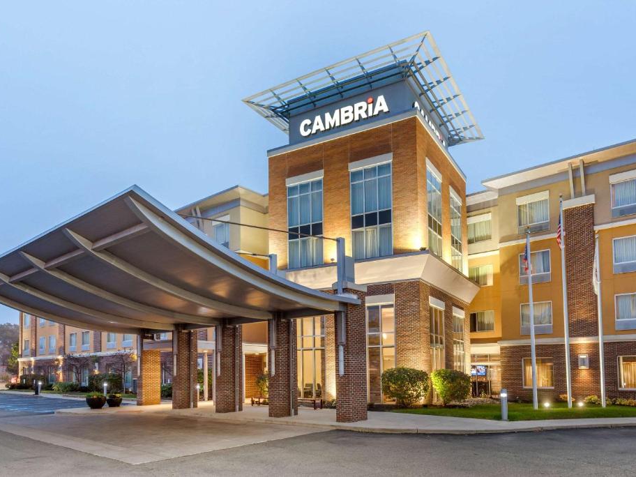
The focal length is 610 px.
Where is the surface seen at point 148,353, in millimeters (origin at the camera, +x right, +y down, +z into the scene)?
(-9148, 6179, 32755)

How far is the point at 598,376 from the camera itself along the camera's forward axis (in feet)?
111

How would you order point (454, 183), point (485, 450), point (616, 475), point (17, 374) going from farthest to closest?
1. point (17, 374)
2. point (454, 183)
3. point (485, 450)
4. point (616, 475)

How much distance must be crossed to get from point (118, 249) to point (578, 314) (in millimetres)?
27444

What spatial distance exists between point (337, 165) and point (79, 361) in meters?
38.2

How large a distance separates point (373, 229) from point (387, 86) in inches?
321

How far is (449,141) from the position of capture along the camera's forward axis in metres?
42.2

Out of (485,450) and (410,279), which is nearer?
(485,450)

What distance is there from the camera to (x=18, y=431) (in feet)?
71.0

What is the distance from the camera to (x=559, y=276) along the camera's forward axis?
120 feet

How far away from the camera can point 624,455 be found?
15281mm

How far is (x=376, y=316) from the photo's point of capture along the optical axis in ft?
108

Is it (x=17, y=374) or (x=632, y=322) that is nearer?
(x=632, y=322)

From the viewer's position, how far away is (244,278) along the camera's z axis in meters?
18.9

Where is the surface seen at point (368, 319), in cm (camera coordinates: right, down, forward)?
(273, 438, 3302)

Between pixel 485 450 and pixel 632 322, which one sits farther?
pixel 632 322

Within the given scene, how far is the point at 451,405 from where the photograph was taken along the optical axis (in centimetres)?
3082

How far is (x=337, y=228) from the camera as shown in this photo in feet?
115

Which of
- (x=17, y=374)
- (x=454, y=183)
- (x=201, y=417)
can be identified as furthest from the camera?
(x=17, y=374)

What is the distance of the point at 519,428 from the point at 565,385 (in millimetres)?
16730

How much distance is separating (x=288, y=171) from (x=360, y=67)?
7570mm

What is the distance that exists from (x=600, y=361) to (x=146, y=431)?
21.5 meters

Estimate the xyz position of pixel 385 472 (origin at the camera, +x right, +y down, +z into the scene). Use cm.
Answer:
(147, 506, 1324)
